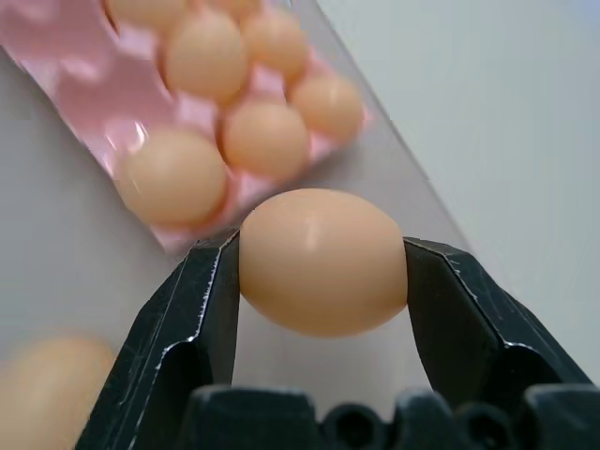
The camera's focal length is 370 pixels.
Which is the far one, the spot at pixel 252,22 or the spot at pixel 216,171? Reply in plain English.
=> Checking the spot at pixel 252,22 against the spot at pixel 216,171, the farther from the camera turns out to be the spot at pixel 252,22.
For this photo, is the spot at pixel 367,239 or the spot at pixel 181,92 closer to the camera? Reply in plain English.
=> In this photo, of the spot at pixel 367,239 and the spot at pixel 181,92, the one closer to the camera is the spot at pixel 367,239.
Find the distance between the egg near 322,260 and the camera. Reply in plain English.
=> In camera coordinates, the egg near 322,260 has a depth of 89 mm.
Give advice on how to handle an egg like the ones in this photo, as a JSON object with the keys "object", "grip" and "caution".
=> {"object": "egg", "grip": "gentle, even pressure on opposite sides", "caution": "The shell may crack if squeezed or dropped, so move slowly and set it down softly."}
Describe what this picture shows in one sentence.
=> A black gripper holds a light brown egg above a pale surface, with a pink tray of similar eggs behind it and another egg partly visible at the lower left.
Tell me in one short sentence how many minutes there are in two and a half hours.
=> There are 150 minutes in two and a half hours.
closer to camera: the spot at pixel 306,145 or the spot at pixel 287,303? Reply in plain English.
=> Between the spot at pixel 287,303 and the spot at pixel 306,145, the nearer to the camera turns out to be the spot at pixel 287,303.
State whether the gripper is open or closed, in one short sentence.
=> The gripper is closed around an object, with its jaws held apart by it.
